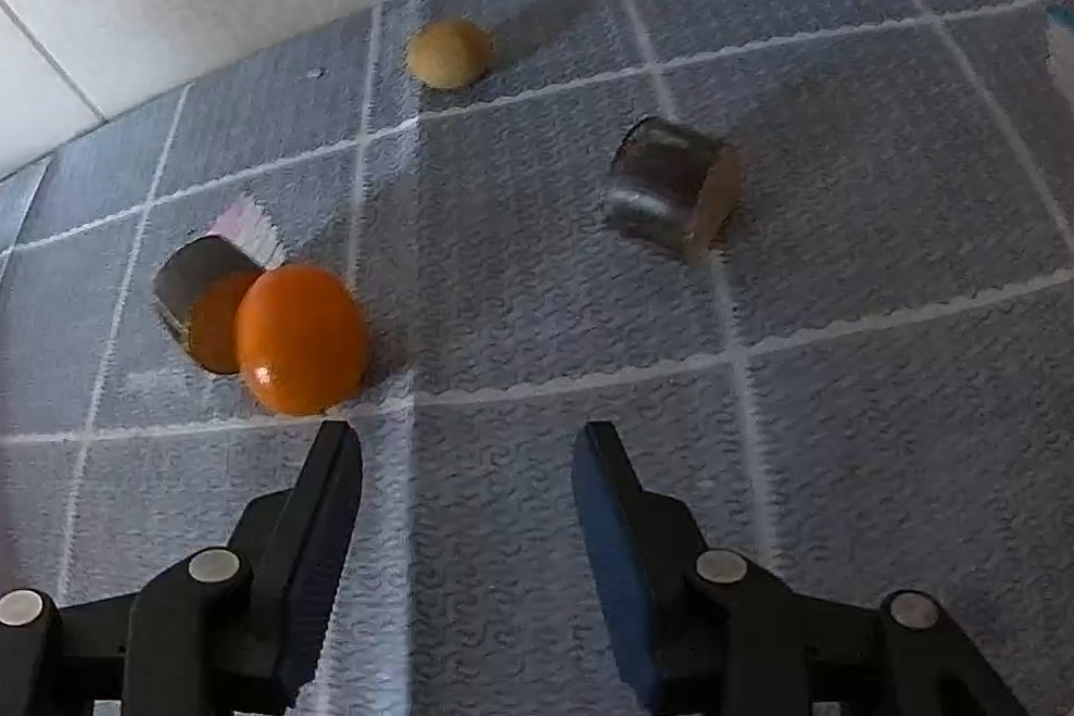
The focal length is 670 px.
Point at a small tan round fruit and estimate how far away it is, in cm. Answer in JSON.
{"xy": [449, 52], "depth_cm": 22.3}
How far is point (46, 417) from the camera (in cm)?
22.0
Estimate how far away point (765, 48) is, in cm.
20.0
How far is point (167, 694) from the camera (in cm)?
5.3
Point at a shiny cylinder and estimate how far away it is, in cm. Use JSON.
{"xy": [204, 286], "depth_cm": 17.8}
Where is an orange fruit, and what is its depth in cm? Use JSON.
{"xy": [302, 337], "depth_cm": 16.4}
